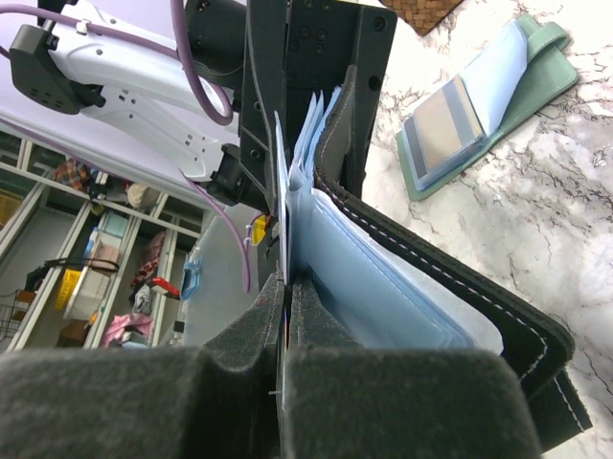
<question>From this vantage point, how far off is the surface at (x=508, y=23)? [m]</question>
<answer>0.340</answer>
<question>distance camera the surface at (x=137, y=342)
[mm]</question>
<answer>2117</answer>
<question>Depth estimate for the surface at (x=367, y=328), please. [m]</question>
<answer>0.097</answer>
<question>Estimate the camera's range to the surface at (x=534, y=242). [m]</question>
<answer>0.249</answer>
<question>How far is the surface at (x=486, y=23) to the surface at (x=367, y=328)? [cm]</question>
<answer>38.8</answer>
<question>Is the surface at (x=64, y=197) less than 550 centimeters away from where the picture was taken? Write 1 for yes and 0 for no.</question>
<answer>1</answer>
